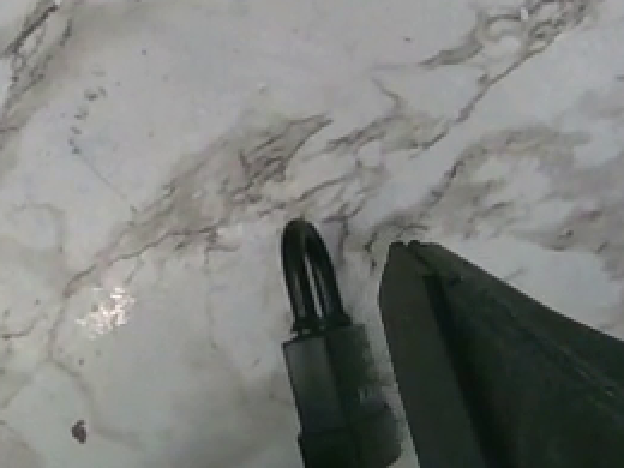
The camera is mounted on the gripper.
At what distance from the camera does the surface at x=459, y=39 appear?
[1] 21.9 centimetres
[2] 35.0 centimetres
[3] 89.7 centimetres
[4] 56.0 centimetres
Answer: [2]
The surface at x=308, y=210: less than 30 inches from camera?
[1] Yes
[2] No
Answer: [1]
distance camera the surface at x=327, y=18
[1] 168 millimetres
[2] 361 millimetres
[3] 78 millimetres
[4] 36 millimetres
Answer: [2]
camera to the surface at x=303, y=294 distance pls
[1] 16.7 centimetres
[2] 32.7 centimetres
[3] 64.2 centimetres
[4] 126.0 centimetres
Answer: [2]
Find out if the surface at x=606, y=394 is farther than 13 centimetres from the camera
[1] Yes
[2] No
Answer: [2]
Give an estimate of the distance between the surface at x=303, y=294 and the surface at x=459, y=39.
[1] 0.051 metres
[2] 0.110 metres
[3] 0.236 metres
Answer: [2]
